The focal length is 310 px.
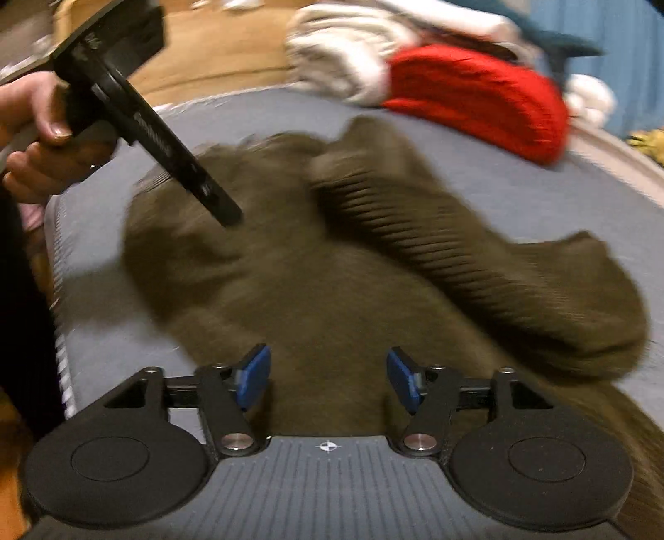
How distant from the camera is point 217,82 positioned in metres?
1.007

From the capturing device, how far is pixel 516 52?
1.959 feet

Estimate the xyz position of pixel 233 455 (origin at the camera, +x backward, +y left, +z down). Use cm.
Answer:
(-5.3, 2.0, 3.6)

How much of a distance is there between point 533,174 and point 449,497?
2.478ft

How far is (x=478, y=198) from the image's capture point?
0.445 metres

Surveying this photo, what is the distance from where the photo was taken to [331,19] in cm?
87.6

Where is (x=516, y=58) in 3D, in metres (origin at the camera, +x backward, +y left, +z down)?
(-0.607, -0.538, -0.650)

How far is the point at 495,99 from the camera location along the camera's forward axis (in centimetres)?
62.0

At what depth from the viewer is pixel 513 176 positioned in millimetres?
550

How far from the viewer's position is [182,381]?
0.084 meters

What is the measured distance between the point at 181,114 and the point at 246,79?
0.383m

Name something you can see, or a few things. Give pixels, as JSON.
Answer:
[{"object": "turned-back leg", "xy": [477, 258]}, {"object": "pants", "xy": [332, 299]}]

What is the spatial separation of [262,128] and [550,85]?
839 millimetres

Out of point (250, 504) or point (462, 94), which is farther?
point (462, 94)

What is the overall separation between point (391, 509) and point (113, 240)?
426 mm

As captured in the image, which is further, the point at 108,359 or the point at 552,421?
the point at 108,359

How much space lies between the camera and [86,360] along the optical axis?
0.629 feet

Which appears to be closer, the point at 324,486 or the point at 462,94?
the point at 324,486
